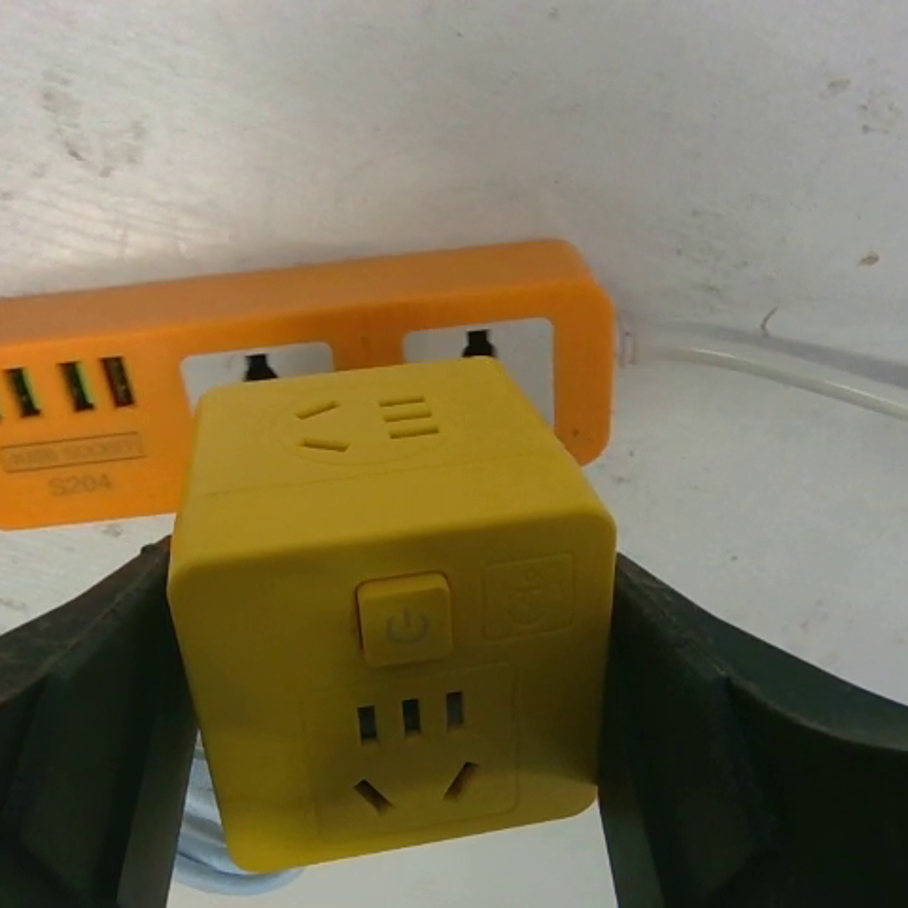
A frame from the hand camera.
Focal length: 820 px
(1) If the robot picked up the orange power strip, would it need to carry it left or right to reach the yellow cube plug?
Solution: Right.
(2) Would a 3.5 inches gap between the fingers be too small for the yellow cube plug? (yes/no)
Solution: No.
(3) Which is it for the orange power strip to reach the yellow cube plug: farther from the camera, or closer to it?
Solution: Closer.
